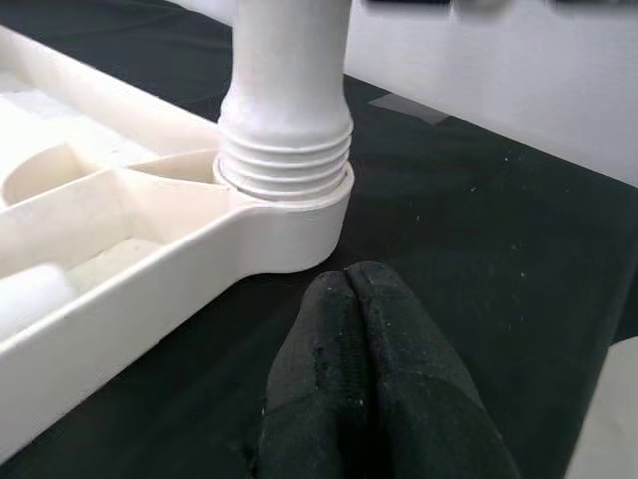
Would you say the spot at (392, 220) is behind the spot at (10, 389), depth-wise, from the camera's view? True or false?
True
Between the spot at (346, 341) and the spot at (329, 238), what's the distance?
Straight line: 122 mm.
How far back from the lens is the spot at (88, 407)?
Depth: 132 mm.
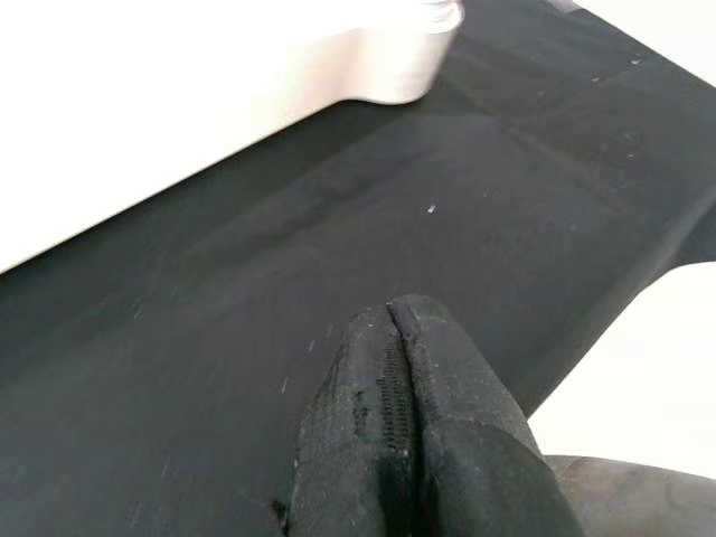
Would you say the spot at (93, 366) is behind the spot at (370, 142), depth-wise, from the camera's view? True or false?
False
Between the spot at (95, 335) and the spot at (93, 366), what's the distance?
Straight line: 13 mm.
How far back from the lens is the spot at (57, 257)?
Depth: 173 mm.
